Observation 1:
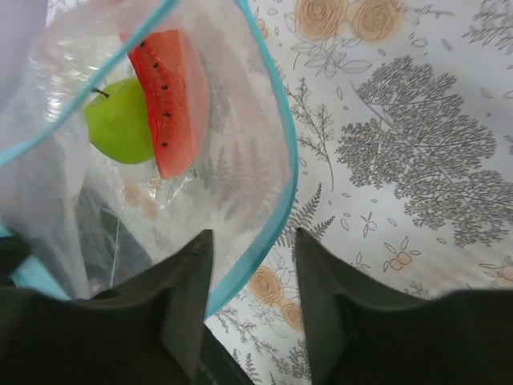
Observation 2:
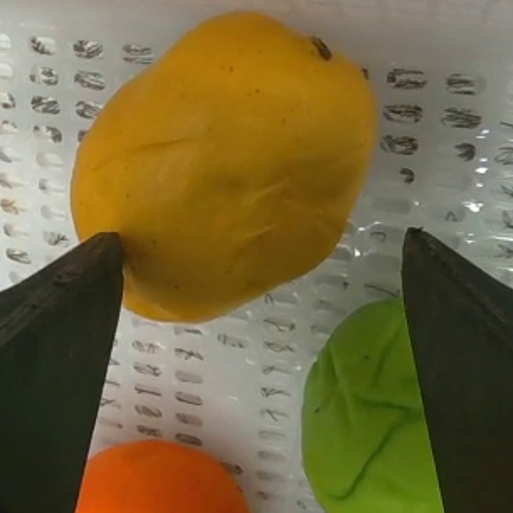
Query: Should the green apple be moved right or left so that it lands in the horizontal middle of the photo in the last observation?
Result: left
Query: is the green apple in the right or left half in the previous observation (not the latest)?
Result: left
